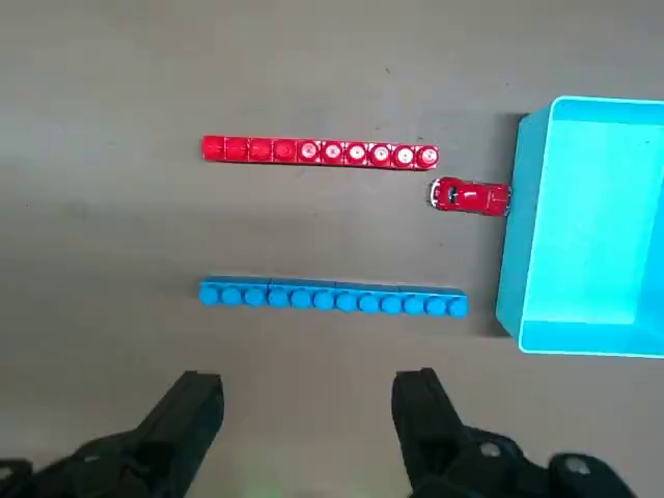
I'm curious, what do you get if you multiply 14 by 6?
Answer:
Eighty-four
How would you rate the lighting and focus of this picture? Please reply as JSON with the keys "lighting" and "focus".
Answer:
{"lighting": "fairly even, with soft shadows", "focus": "mostly sharp"}
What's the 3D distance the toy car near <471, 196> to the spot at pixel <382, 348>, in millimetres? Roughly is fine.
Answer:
Around 262mm.
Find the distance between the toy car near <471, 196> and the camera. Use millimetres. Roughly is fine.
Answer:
Around 558mm.
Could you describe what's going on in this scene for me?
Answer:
A camera looks down on a plain grey-brown surface holding a red row and a blue row of studded toy bricks, a small red toy car and an open light-blue bin. Two dark gripper fingers reach in from the bottom edge, and they aren't holding anything.
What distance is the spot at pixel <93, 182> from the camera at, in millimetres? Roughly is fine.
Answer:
Around 569mm.
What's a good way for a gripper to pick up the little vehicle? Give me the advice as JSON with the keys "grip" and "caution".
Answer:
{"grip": "close gently on both long sides of the body", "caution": "it may roll on its wheels, and it sits right beside the bin wall, so avoid bumping that"}
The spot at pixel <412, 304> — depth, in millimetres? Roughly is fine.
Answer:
Around 557mm.
